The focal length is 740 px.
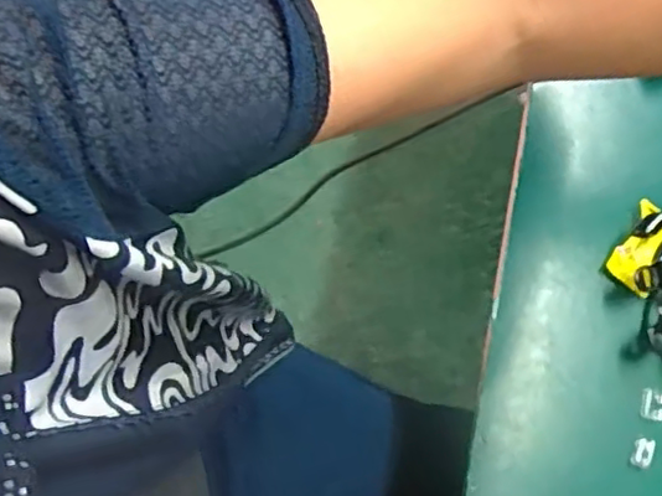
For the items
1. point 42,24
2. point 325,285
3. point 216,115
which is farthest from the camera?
point 325,285

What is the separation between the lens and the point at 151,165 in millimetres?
216

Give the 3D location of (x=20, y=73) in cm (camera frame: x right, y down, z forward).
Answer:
(-7.6, -4.3, 19.1)

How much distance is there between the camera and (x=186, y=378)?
1.216ft

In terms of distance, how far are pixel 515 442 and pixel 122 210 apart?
0.853 ft

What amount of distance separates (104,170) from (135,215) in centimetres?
2.4

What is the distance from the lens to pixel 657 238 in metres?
0.399

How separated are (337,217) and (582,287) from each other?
0.769 metres

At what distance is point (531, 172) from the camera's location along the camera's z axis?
0.427 meters

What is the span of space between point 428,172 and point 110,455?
3.099 ft

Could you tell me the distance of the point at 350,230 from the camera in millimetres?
1173

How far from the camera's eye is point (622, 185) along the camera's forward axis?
429 millimetres

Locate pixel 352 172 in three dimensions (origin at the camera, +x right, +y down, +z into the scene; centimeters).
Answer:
(3.6, -11.9, 117.9)

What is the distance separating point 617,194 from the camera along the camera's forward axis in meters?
0.428

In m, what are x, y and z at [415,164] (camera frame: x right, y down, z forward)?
(0.137, -0.135, 1.180)

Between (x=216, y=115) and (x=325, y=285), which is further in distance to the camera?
(x=325, y=285)

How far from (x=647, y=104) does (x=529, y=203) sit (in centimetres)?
10.2

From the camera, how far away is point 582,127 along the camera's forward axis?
43.3 cm

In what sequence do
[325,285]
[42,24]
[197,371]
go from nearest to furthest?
[42,24] → [197,371] → [325,285]

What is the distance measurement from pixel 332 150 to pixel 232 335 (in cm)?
76.0

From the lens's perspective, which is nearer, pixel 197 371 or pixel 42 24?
pixel 42 24

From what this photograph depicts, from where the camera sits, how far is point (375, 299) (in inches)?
45.44

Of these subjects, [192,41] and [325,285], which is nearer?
[192,41]
